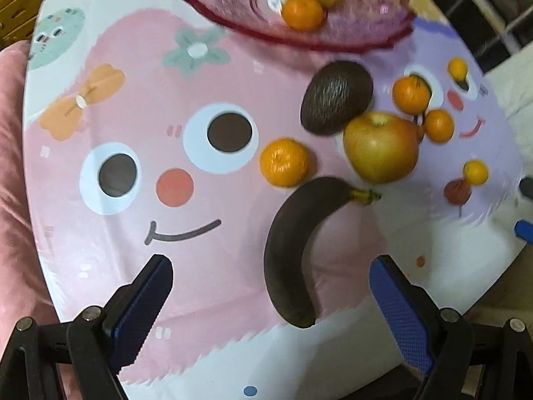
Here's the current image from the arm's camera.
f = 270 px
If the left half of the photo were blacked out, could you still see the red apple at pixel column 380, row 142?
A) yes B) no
A)
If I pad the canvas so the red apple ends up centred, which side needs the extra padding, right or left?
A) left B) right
B)
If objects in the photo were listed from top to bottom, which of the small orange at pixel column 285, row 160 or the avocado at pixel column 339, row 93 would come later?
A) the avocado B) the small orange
B)
